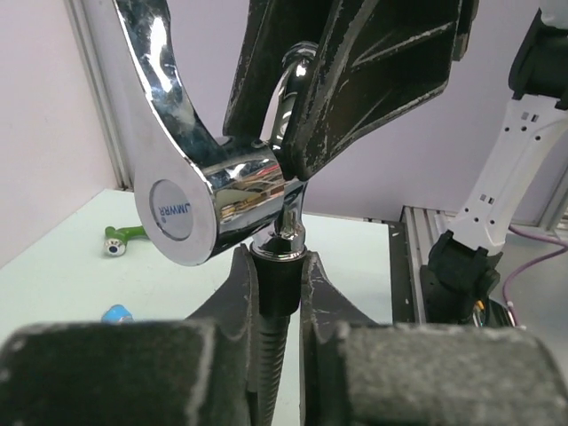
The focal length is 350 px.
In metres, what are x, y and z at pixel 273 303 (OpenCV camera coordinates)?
(-0.005, 0.034, 0.133)

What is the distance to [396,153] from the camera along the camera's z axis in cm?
74.8

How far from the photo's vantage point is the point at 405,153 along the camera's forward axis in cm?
74.6

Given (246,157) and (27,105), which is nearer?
(246,157)

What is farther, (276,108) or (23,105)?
(23,105)

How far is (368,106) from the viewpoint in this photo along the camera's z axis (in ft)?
0.417

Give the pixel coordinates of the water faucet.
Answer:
(200,191)

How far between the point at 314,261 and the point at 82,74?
33.22 inches

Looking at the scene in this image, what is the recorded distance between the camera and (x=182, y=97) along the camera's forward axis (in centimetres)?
8.1

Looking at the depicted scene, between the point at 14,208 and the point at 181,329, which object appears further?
the point at 14,208

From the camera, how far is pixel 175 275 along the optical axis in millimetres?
619

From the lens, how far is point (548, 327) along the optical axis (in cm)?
53.0

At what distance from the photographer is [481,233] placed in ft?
1.430

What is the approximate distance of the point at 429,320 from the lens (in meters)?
0.529

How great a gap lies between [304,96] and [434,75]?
64mm

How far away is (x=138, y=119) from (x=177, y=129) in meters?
0.012

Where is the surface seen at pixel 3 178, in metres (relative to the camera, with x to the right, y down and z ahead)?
(-0.506, -0.066, 0.614)

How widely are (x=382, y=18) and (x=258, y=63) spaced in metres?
0.043
